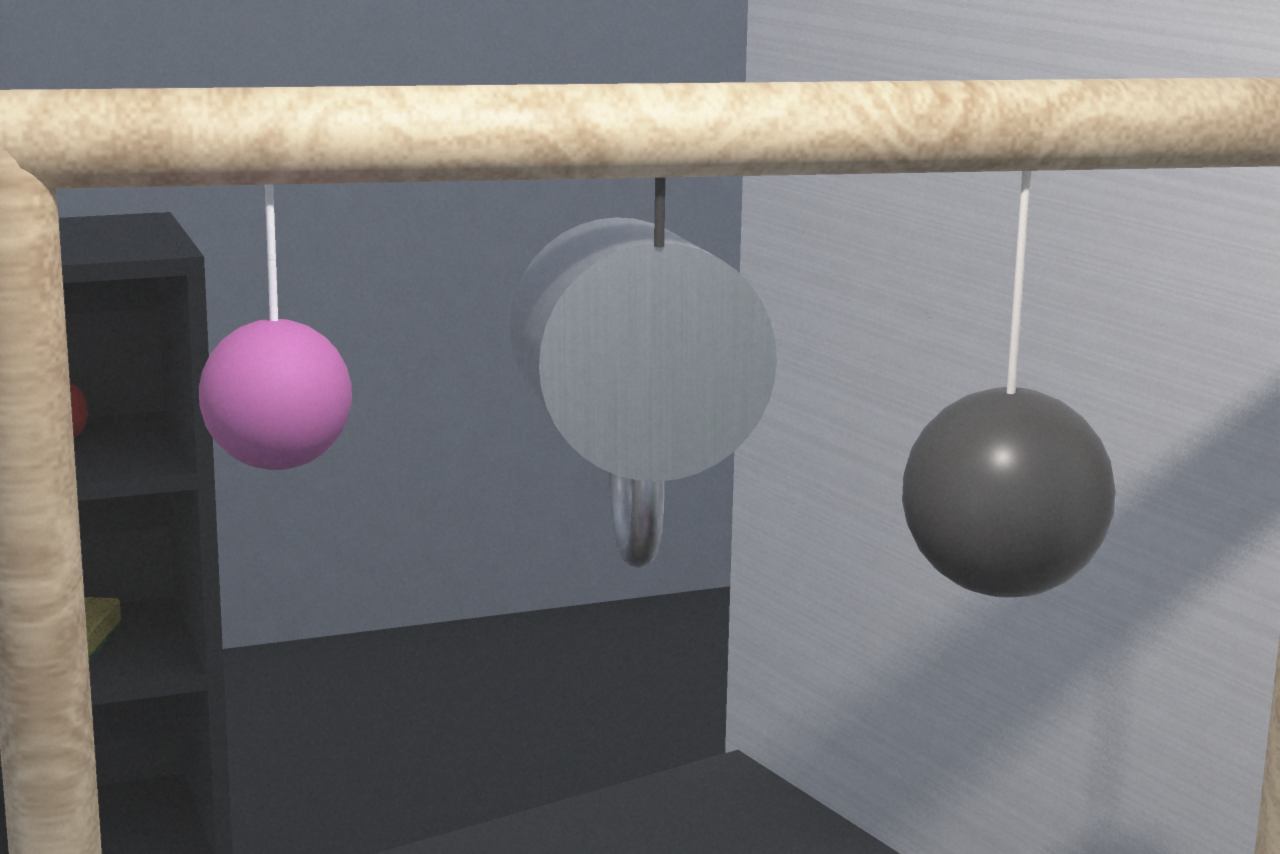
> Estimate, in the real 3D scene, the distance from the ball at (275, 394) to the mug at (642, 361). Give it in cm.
10.7 cm
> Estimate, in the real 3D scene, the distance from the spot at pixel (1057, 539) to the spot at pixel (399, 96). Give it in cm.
23.1 cm
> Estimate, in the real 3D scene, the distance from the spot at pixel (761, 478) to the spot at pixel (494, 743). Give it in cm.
201.2 cm
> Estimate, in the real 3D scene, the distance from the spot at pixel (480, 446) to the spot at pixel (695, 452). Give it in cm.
282.0 cm
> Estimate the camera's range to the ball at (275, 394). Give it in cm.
57.0 cm
